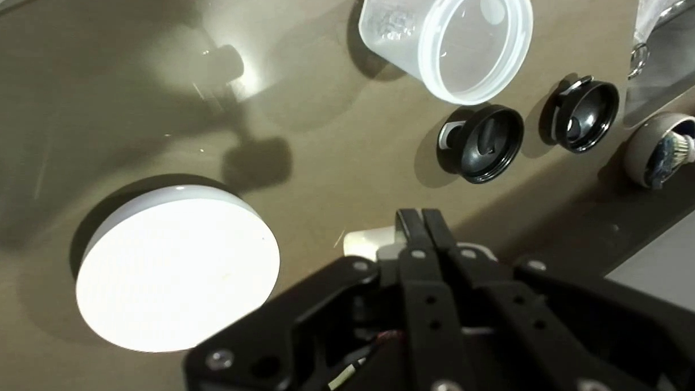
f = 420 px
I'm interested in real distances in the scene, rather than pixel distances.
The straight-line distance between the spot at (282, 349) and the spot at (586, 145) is 63.1 centimeters.
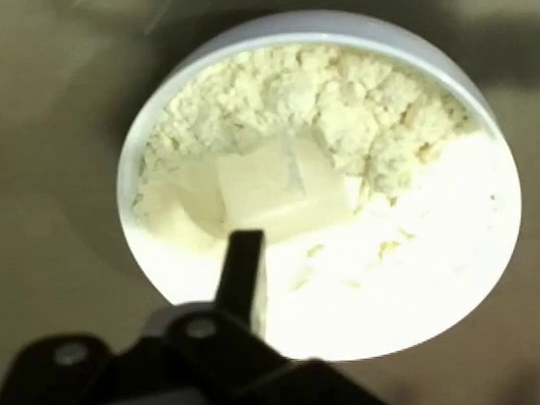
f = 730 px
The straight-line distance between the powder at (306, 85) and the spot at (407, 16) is 7.0 centimeters.
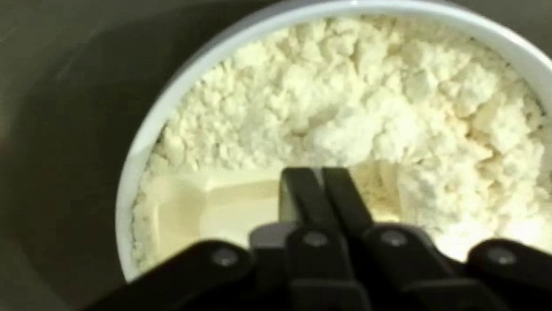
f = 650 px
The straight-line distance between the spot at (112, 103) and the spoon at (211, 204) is 8.3 centimeters.
